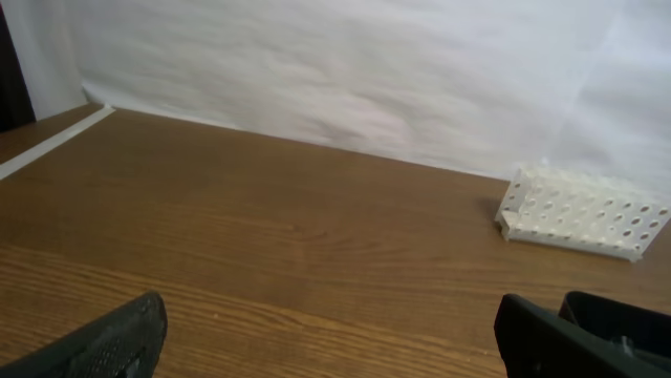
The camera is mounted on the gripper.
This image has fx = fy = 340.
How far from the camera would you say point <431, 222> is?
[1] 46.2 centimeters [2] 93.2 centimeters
1
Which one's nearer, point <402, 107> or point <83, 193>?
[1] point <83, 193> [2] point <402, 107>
1
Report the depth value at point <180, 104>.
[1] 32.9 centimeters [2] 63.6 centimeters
2
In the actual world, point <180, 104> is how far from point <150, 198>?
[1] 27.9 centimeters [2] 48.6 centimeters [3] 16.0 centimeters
1
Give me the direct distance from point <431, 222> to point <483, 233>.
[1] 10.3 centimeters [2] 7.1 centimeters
2
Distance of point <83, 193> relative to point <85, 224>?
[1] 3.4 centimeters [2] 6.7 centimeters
2
